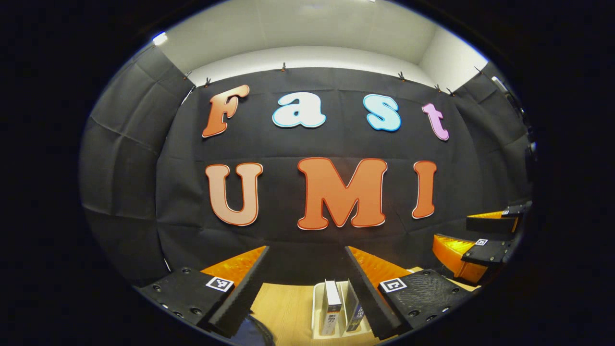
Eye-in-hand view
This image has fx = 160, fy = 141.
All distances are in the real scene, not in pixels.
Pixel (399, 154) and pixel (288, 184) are 15in apart.
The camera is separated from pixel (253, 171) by 18in.
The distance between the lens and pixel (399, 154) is 17in.
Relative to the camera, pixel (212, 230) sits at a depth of 18in.
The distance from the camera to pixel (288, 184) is 18in.
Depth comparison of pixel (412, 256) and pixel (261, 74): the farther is pixel (261, 74).
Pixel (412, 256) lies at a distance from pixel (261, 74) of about 41in.
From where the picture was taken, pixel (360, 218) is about 17in away.
